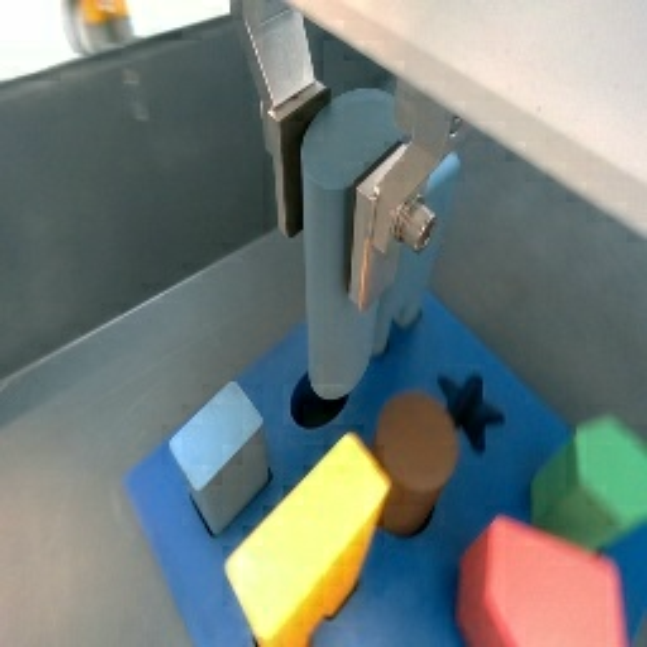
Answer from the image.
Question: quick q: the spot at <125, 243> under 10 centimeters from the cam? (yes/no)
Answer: No.

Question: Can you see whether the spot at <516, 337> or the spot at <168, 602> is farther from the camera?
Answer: The spot at <516, 337>.

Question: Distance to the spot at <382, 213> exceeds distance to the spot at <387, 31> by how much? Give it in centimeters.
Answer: 3.5 centimeters.

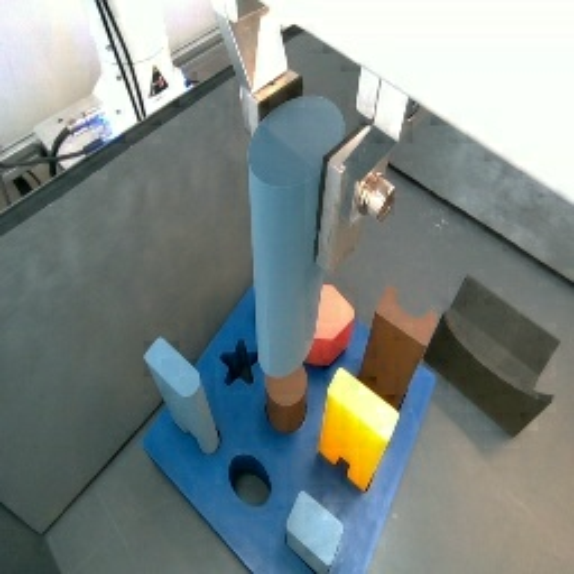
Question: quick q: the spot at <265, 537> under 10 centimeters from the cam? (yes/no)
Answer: No.

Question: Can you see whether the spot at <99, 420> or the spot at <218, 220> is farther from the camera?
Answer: The spot at <218, 220>.

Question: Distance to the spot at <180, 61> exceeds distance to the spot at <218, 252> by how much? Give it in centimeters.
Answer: 37.2 centimeters.

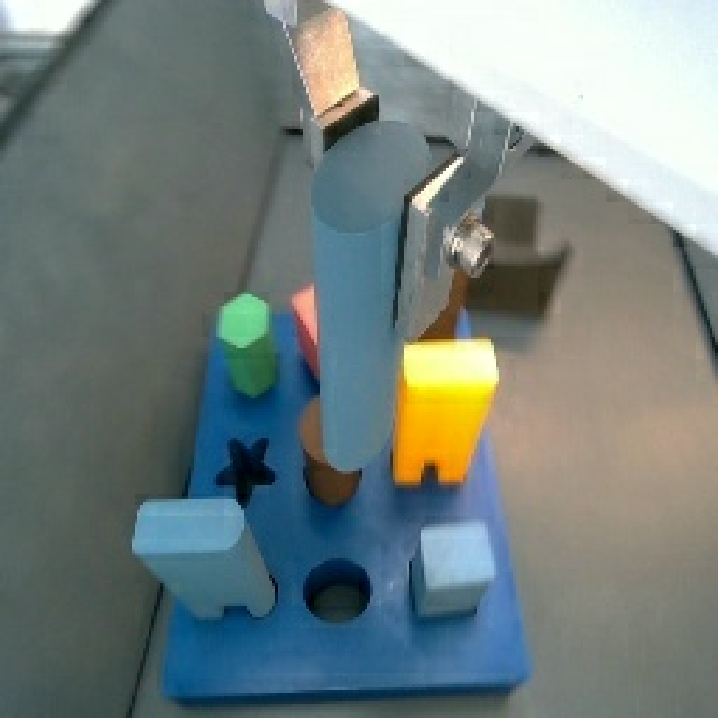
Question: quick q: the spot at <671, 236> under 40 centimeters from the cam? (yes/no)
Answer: No.

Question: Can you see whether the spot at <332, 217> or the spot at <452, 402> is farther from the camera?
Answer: The spot at <452, 402>.

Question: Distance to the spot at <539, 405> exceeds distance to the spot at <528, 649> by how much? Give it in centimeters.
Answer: 9.3 centimeters.

